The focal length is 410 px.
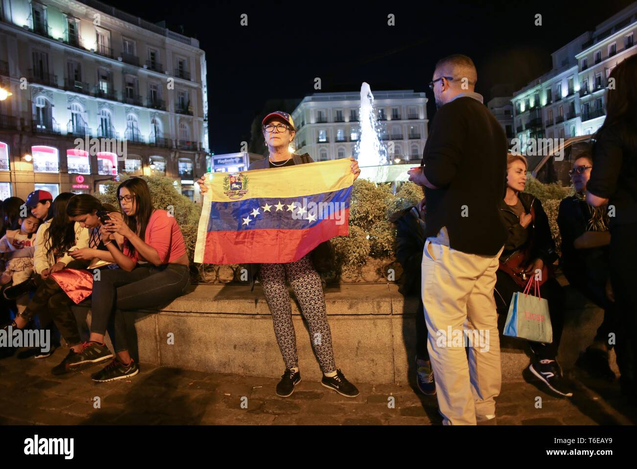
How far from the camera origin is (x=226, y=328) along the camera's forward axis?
3816 mm

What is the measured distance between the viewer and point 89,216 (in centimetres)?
411

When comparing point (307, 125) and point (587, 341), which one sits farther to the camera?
point (307, 125)

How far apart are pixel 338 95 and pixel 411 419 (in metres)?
73.0

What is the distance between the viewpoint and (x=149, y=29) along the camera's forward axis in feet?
148

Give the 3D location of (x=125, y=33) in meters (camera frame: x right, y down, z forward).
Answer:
(-19.86, -20.70, 42.37)

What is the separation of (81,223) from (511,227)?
4075mm

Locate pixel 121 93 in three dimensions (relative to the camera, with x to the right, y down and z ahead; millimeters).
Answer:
(-19776, -14098, 41240)

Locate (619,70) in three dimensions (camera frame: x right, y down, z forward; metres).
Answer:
(1.69, -0.92, 2.31)

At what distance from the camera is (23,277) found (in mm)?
4858

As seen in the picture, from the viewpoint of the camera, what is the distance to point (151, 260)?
149 inches

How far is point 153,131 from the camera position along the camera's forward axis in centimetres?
4399

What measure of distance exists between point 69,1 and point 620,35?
2203 inches

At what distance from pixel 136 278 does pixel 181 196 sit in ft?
20.3

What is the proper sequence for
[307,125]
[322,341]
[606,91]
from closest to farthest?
[606,91] < [322,341] < [307,125]

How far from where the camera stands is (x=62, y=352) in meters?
4.65

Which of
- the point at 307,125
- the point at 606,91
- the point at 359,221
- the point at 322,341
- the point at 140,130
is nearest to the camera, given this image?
the point at 606,91

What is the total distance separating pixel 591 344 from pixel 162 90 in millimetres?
49263

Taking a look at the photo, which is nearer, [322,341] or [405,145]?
[322,341]

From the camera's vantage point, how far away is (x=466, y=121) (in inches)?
90.2

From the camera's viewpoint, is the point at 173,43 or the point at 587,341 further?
the point at 173,43

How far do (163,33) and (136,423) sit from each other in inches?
2039

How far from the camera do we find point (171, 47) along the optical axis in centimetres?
4671
